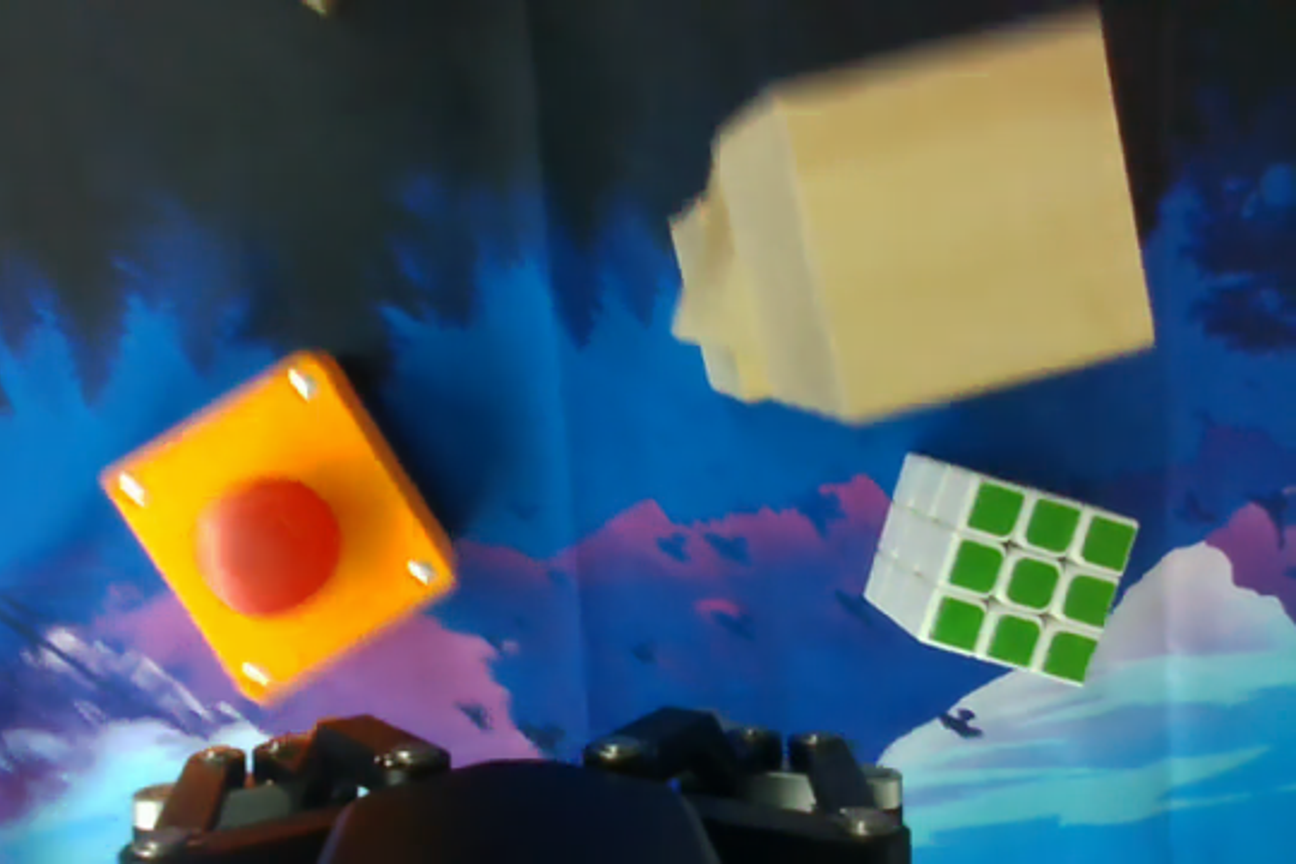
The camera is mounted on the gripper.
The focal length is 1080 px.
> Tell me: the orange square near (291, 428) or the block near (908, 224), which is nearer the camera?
The block is closer.
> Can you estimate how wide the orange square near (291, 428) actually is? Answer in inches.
It's about 3.0 in across.
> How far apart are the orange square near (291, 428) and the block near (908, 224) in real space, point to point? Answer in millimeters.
roughly 185 mm
